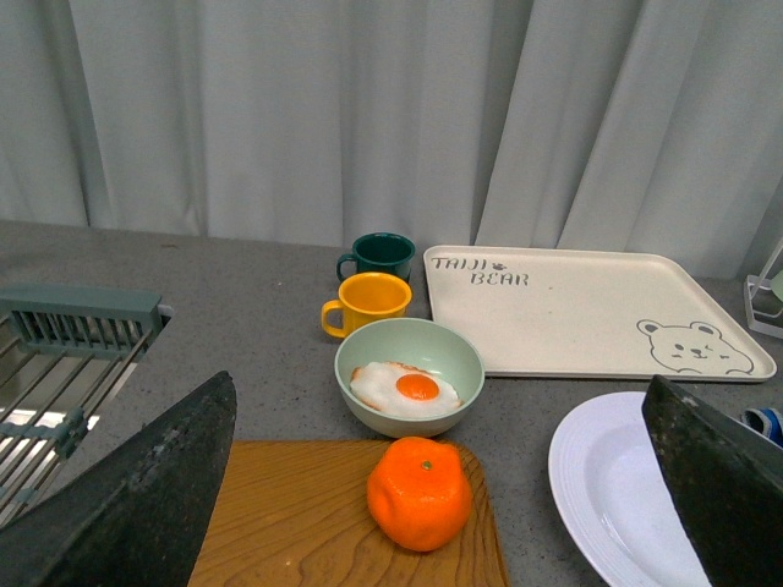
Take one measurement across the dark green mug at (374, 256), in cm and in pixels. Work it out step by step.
True size ≈ 8.9 cm
Opposite edges: (340, 257), (413, 256)
Size in pixels = √((413 - 340)² + (257 - 256)²) = 73 px
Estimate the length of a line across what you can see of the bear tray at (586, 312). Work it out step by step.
True size ≈ 38.3 cm
Opposite edges: (431, 309), (731, 317)
Size in pixels = √((731 - 431)² + (317 - 309)²) = 300 px
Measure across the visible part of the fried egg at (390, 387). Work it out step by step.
True size ≈ 10.4 cm
Opposite edges: (350, 383), (459, 396)
Size in pixels = √((459 - 350)² + (396 - 383)²) = 110 px
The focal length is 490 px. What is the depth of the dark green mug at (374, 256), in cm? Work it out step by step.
Distance from the camera = focal length · true size / size in pixels = 490 · 8.9 / 73 = 59.7 cm
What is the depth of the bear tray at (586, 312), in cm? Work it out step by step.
Distance from the camera = focal length · true size / size in pixels = 490 · 38.3 / 300 = 62.6 cm
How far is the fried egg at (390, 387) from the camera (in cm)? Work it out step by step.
Distance from the camera = focal length · true size / size in pixels = 490 · 10.4 / 110 = 46.3 cm
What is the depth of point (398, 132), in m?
0.641
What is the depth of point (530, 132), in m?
0.617
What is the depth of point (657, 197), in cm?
67.7
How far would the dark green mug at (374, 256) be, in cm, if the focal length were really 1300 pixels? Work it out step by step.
Distance from the camera = focal length · true size / size in pixels = 1300 · 8.9 / 73 = 158.5 cm
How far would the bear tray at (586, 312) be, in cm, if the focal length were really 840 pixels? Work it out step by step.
Distance from the camera = focal length · true size / size in pixels = 840 · 38.3 / 300 = 107.2 cm
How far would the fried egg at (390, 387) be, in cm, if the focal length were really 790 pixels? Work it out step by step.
Distance from the camera = focal length · true size / size in pixels = 790 · 10.4 / 110 = 74.7 cm
